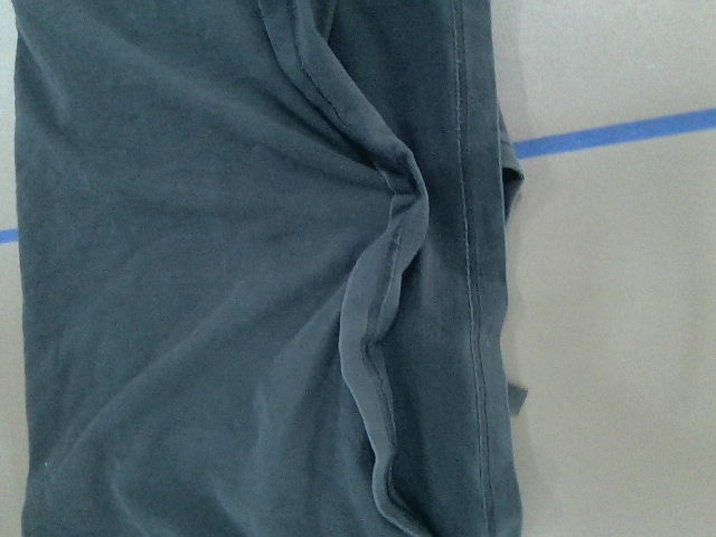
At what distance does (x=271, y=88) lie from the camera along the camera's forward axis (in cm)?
31.8

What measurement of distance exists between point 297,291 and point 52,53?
0.256 metres

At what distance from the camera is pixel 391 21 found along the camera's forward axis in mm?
292

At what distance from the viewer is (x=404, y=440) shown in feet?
1.000

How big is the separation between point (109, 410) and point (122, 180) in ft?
0.520

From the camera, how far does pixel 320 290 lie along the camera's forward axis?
1.033ft

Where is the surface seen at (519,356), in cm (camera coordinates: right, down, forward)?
(8.9, 5.0, 28.7)

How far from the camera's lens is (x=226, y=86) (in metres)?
0.327

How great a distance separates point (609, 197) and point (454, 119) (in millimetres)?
91

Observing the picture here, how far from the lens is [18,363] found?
39.7 cm

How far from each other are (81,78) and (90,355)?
0.196m

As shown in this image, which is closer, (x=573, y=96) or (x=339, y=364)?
(x=573, y=96)

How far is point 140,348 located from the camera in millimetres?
355

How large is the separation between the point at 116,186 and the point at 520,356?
28.8cm

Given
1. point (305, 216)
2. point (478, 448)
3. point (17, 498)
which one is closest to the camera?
point (478, 448)

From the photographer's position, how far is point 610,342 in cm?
27.2

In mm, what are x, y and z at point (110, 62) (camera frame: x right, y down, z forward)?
(-172, -142, 357)

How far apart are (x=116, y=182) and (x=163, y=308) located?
0.309 feet

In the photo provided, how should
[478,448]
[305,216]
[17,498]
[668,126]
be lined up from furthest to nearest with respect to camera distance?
[17,498] → [305,216] → [478,448] → [668,126]

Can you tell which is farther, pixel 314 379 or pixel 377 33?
pixel 314 379

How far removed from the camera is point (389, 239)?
11.39 inches

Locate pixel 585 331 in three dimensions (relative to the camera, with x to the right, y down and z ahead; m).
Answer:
(0.121, 0.035, 0.276)
